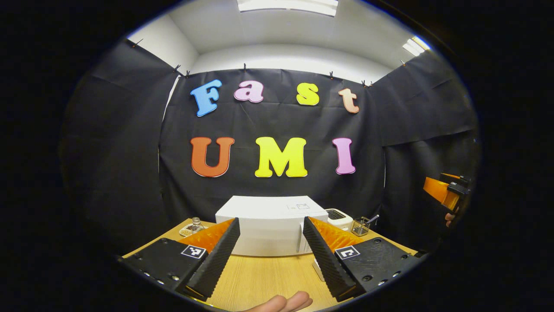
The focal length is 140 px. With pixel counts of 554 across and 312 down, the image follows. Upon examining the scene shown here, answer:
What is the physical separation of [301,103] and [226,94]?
0.569 metres

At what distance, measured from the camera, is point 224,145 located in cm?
84.3

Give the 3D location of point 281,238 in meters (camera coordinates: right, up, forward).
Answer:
(0.024, -0.313, 0.399)

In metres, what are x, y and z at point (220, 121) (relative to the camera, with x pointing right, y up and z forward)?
(-0.377, 0.283, 0.866)

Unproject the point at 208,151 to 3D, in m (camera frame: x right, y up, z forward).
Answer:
(-0.426, 0.044, 0.817)

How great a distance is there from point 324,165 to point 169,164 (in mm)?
1035

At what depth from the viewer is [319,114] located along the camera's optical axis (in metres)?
0.944

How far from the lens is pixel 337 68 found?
3.397 feet

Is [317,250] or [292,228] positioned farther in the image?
[292,228]

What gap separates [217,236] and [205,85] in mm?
1190

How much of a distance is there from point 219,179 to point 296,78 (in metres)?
1.049

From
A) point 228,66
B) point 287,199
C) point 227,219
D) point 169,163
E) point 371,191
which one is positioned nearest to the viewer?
point 227,219

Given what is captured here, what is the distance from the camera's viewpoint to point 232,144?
2.815 ft

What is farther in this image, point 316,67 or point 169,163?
point 316,67

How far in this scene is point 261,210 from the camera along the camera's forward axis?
474 mm

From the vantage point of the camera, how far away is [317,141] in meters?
0.909

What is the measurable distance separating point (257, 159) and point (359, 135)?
0.760 meters

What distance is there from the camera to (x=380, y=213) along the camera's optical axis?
0.787 m

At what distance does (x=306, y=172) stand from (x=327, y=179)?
15.4 cm

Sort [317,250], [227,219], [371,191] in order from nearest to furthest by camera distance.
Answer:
[317,250]
[227,219]
[371,191]

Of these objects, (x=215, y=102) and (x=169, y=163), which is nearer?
(x=169, y=163)

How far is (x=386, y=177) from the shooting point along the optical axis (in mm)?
806

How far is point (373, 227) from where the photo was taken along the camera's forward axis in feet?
2.570
